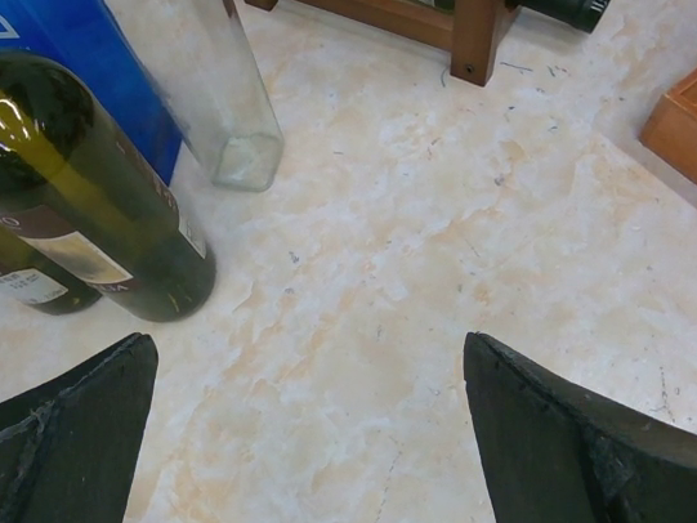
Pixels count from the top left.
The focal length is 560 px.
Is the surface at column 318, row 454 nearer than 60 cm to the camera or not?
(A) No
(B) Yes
(B)
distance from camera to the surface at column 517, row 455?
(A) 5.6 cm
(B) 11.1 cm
(B)
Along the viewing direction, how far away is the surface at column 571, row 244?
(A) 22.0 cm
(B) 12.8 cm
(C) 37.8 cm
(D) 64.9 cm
(C)
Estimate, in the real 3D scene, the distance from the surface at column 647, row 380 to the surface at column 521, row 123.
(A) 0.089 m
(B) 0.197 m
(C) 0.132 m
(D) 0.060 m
(B)
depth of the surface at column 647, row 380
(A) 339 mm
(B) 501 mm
(A)
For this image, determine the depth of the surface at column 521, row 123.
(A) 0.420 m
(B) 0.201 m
(A)
